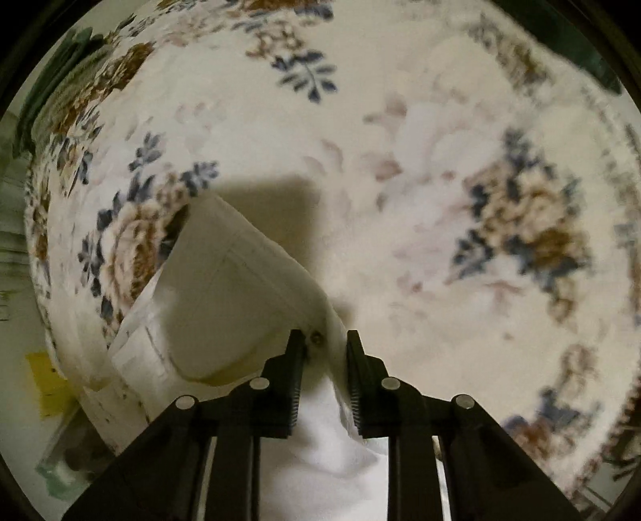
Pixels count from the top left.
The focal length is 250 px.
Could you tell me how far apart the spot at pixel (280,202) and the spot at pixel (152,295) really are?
It comes to 0.117 m.
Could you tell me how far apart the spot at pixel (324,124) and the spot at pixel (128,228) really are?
It comes to 0.193 m.
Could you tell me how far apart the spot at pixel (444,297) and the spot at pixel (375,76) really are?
It comes to 0.198 m.
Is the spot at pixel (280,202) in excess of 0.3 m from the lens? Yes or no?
no
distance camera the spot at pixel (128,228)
About 0.169 m.
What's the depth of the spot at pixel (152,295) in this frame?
Roughly 0.149 m.
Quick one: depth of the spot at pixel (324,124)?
Estimated at 0.166 m.
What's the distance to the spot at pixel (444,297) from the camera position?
0.159 m.
